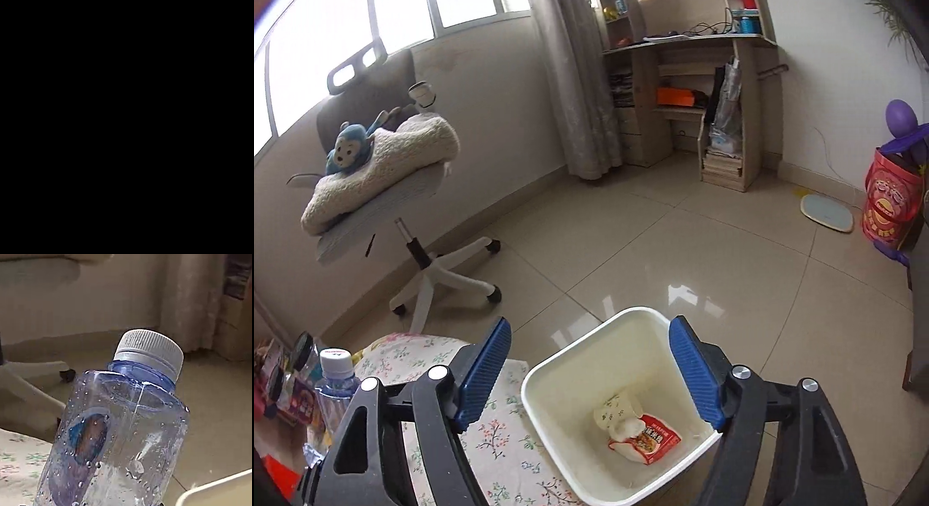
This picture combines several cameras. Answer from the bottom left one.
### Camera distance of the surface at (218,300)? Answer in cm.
About 140.1 centimetres

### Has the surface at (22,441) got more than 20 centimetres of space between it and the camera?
Yes

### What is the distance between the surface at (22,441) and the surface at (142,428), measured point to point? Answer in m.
About 0.389 metres

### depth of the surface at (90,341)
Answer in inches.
About 56.8 inches

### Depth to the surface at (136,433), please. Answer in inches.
About 3.9 inches

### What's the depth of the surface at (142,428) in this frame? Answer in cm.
About 10.0 centimetres

